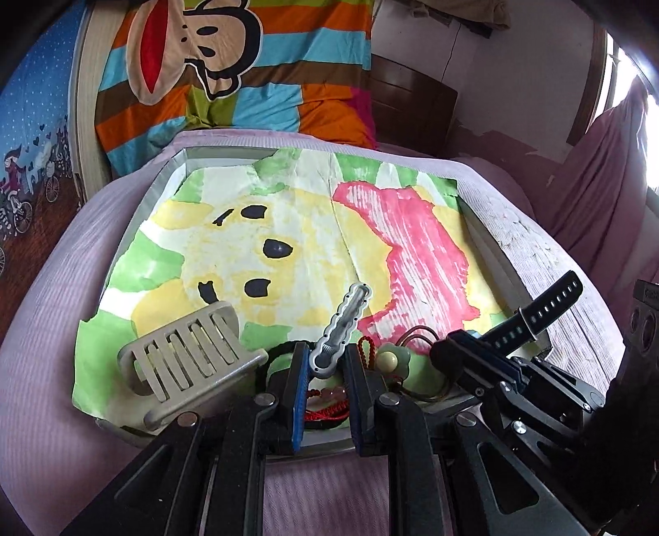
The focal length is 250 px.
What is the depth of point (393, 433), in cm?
6.3
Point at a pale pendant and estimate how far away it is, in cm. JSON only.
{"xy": [391, 359], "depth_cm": 12.9}
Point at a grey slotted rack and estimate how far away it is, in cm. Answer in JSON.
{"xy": [185, 355], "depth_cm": 7.7}
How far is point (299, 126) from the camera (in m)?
0.860
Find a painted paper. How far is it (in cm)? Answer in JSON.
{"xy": [288, 231], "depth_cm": 20.2}
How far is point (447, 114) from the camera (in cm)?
120.1
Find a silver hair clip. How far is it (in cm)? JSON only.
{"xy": [344, 322], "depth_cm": 11.8}
